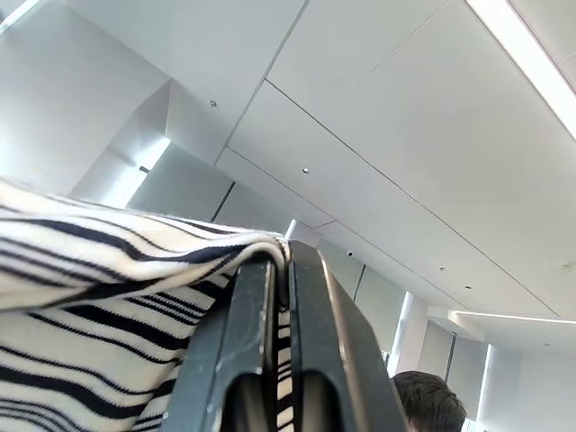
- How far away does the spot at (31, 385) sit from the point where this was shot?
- Looks like 3.2 in.
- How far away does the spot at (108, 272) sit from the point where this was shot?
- Looks like 2.8 in.
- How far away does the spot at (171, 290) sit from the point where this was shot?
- Looks like 3.2 in.
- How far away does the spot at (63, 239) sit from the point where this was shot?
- Looks like 2.9 in.
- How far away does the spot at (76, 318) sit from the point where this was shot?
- Looks like 3.1 in.
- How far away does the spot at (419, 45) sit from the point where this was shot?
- Looks like 48.7 in.
